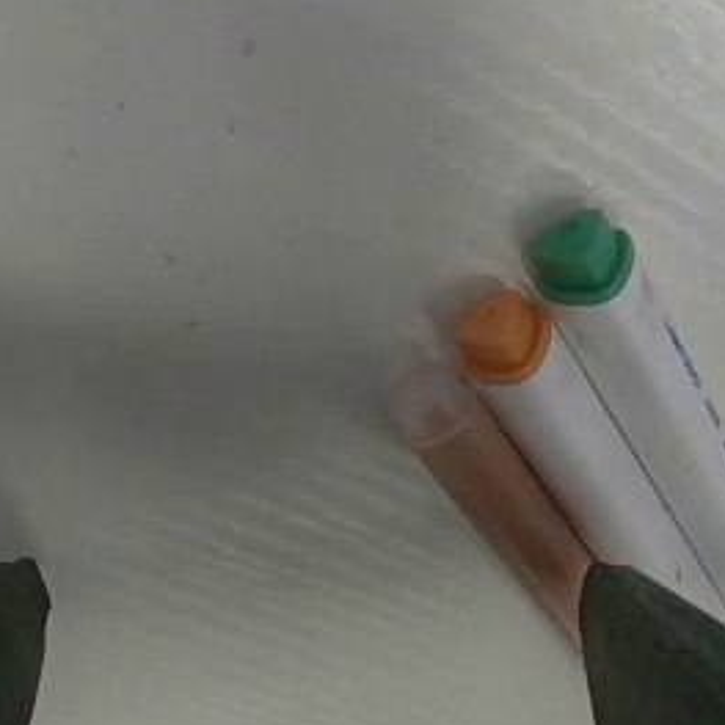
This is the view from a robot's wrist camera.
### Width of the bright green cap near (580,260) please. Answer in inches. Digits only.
0.5

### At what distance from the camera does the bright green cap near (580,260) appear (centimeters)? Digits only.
13.2

